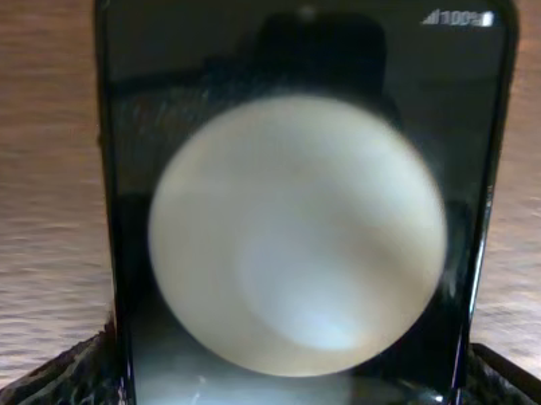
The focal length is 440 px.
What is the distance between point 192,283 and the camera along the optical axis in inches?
3.59

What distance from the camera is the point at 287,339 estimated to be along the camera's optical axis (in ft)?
0.305

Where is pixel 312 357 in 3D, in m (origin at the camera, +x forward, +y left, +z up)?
(0.094, -0.009, -0.034)

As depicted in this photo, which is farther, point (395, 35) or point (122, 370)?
point (122, 370)

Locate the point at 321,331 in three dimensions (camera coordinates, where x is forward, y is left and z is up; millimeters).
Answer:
(92, -11, -28)

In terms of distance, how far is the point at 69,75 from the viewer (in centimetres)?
8.6

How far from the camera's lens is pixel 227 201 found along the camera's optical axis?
87 mm

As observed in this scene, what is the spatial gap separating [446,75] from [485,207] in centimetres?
2.8

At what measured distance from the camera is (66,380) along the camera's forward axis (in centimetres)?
7.7

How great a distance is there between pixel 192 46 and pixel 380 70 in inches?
1.37

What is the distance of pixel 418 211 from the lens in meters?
0.086

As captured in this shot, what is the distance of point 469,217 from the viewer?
0.087 m

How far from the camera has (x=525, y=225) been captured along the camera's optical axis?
0.290 ft

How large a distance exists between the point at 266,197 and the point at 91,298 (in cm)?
4.6

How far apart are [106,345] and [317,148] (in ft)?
0.198

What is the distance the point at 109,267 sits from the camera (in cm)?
9.5

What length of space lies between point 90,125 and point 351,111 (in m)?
0.051

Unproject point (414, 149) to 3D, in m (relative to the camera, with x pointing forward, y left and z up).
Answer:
(0.084, -0.028, 0.010)

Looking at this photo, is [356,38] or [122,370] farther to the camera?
[122,370]
